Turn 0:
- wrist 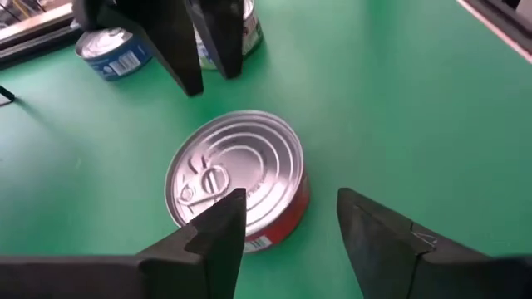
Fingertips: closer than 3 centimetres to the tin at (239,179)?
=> no
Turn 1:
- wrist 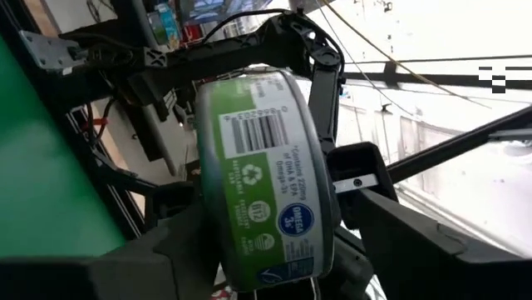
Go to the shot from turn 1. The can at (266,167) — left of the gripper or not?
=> yes
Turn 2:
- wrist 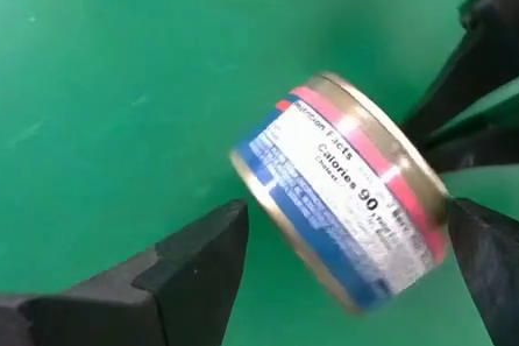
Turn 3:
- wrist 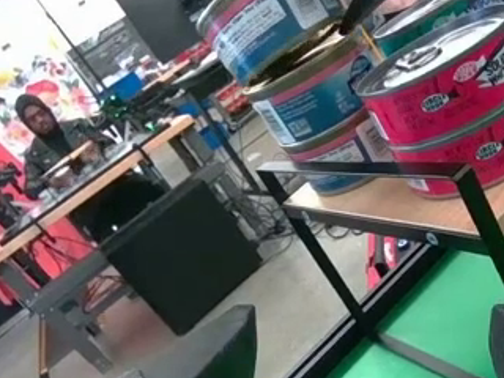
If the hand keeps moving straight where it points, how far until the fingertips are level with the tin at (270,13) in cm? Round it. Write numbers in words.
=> twenty-one centimetres
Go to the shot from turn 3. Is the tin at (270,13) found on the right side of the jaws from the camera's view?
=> no
